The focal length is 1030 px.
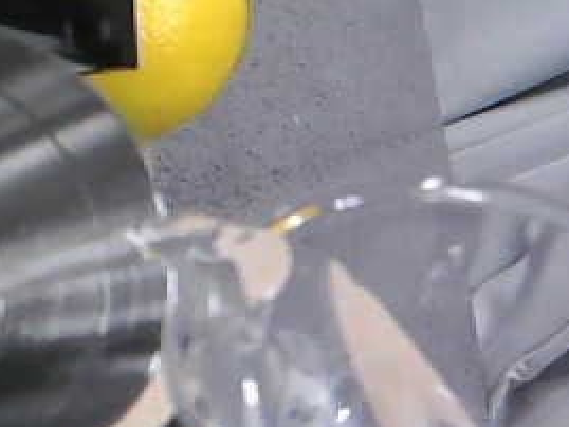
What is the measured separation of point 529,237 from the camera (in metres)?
0.105

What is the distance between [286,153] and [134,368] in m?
0.391

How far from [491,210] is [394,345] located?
0.020 meters

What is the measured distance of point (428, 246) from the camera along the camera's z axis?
0.110 metres

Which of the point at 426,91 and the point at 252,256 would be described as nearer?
the point at 252,256

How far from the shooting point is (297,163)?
520mm

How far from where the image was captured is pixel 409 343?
0.381 ft

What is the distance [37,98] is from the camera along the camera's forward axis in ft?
0.407

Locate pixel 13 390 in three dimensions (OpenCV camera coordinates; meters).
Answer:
(-0.031, 0.020, 0.128)

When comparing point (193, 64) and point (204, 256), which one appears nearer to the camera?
point (204, 256)

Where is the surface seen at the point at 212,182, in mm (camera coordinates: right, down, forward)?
(-30, -13, 455)

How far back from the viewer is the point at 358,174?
0.572 m

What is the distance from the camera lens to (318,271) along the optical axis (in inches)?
4.41

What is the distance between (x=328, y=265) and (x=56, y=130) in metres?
0.038

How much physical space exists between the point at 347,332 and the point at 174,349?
0.023 metres

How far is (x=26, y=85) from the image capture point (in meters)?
0.123

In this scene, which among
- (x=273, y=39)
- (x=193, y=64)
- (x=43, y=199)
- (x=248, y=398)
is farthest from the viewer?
(x=273, y=39)

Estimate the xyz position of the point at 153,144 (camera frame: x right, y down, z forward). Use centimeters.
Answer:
(-5.2, -2.8, 42.8)

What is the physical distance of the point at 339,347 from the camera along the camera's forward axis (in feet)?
0.378

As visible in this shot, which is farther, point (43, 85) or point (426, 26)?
point (426, 26)

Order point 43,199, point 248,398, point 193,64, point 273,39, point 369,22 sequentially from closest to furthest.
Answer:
1. point 248,398
2. point 43,199
3. point 193,64
4. point 273,39
5. point 369,22

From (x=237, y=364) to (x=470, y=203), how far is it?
0.029 meters

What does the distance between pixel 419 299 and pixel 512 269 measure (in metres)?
0.011
